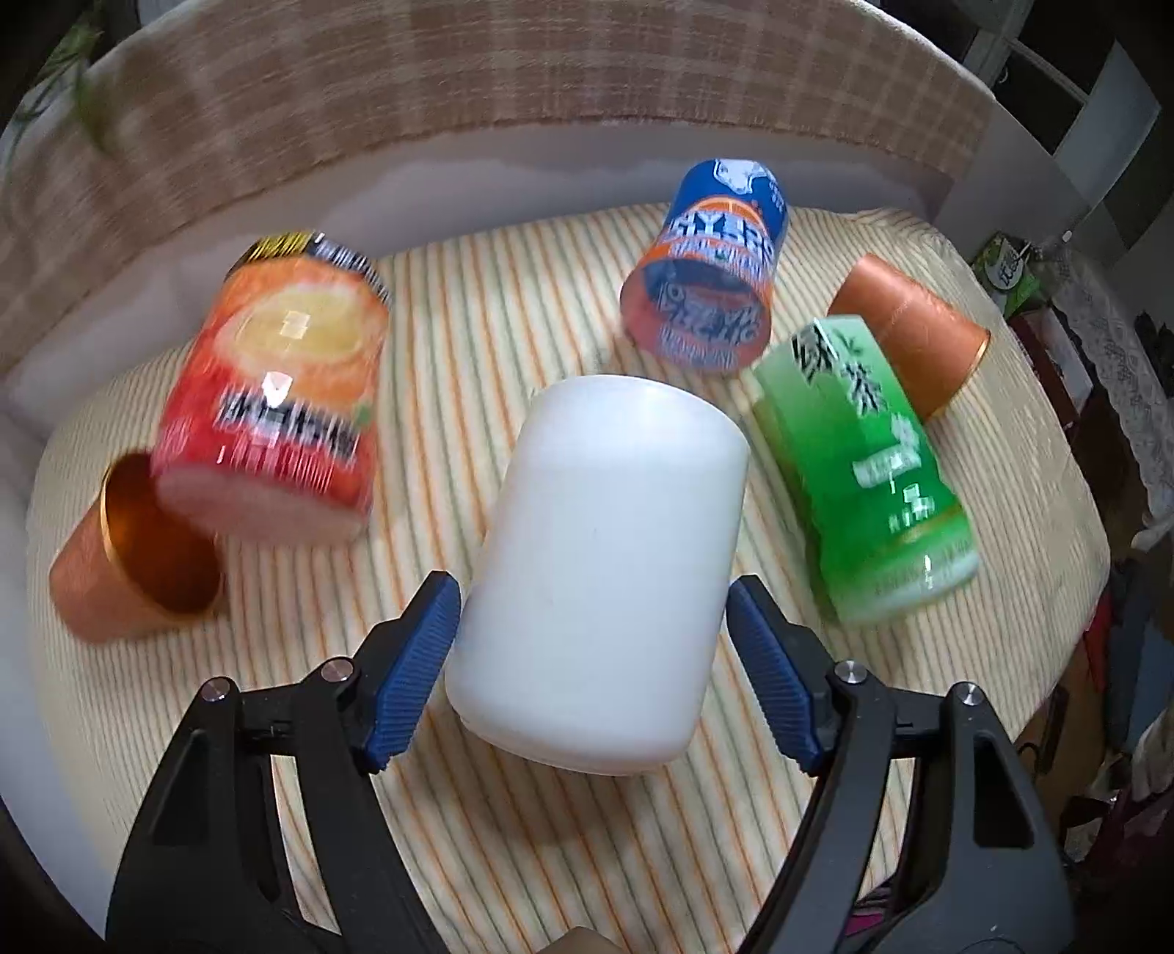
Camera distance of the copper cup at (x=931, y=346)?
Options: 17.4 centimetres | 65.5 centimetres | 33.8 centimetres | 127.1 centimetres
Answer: 17.4 centimetres
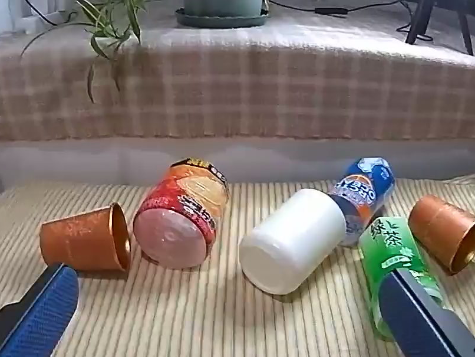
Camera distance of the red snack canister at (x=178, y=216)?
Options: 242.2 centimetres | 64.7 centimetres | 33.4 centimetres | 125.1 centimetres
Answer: 33.4 centimetres
